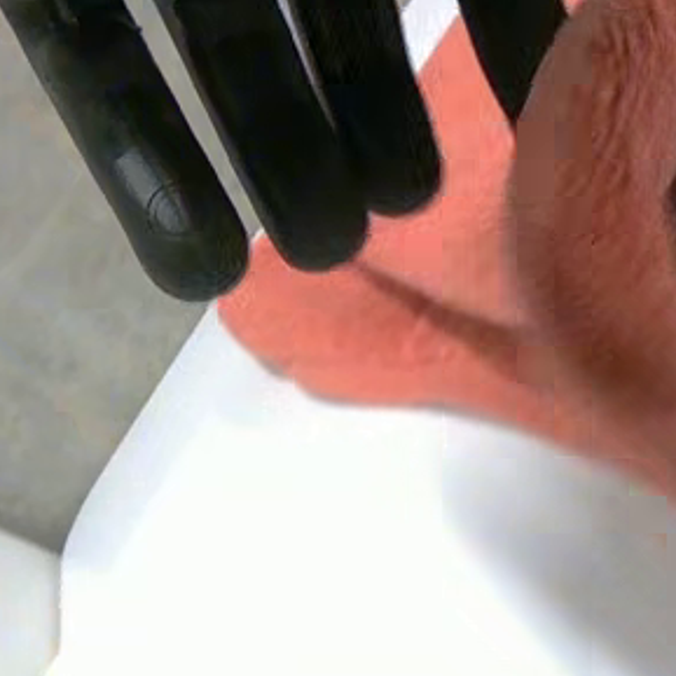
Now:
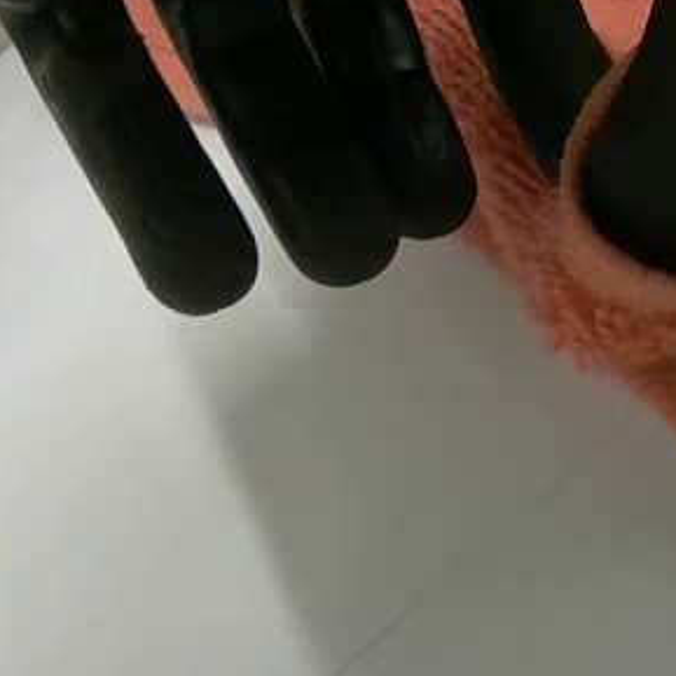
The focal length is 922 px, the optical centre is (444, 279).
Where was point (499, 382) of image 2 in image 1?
out of view
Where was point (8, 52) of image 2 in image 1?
[185, 347]
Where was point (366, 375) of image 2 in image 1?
[598, 618]
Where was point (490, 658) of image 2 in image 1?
out of view
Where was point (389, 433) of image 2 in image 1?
[634, 669]
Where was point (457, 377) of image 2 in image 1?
[673, 608]
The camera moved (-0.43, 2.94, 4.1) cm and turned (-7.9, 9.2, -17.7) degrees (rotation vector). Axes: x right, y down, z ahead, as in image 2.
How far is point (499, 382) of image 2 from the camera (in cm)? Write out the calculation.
Match in image 1: out of view, so can't triangulate
Depth by eye ≈ 14.3 cm
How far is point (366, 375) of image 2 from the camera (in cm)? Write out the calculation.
Match in image 1: (598, 618)
Lens distortion: small
Corrected for the turn = (598, 618) rotated by (7.9, -9.2, 17.7) degrees = (362, 487)
Shift in y = 487 − 375 = 112 px
Pixels from centre = 487 − 279 = 208 px
Depth = (focal length × move down − pixels from centre × move ahead) / shift = (922 × 2.94 − 208 × 4.1) / 112 = (2710.68 − 852.8) / 112 = 1857.88 / 112 = 16.6 cm
